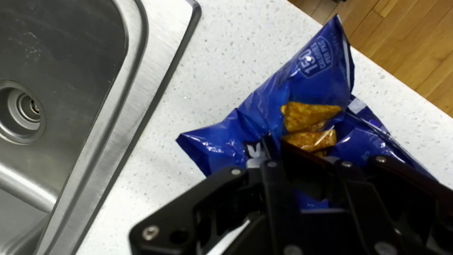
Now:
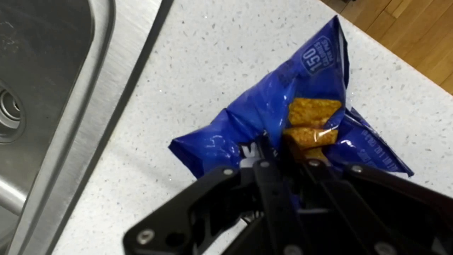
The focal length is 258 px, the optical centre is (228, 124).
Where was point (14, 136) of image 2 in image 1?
[34, 137]
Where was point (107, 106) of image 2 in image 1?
[139, 111]
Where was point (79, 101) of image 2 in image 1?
[113, 107]
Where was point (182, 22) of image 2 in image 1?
[205, 40]
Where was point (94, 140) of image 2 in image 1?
[126, 140]
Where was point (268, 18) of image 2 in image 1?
[277, 37]
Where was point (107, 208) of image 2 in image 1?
[135, 198]
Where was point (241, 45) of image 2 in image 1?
[254, 59]
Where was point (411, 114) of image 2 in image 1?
[393, 114]
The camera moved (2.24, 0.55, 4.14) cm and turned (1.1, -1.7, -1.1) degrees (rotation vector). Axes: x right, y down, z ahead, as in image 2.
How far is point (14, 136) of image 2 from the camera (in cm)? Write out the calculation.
In image 1: (34, 137)
Lens distortion: small
Corrected for the turn = (34, 137) rotated by (-1.1, 1.7, 1.1) degrees = (45, 138)
Parallax in x = 45 - 14 = 31 px
Pixels from centre = 45 - 228 = -183 px
Depth = (focal length × move right - pixels from centre × move ahead) / parallax = (258 × 2.24 - (-183) × 4.14) / 31 = (577.92 - (-757.62)) / 31 = 1335.54 / 31 = 43.1 cm
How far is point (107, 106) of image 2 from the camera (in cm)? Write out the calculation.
In image 1: (139, 111)
Lens distortion: small
Corrected for the turn = (139, 111) rotated by (-1.1, 1.7, 1.1) degrees = (148, 114)
Parallax in x = 148 - 107 = 41 px
Pixels from centre = 148 - 228 = -80 px
Depth = (focal length × move right - pixels from centre × move ahead) / parallax = (258 × 2.24 - (-80) × 4.14) / 41 = (577.92 - (-331.2)) / 41 = 909.12 / 41 = 22.2 cm
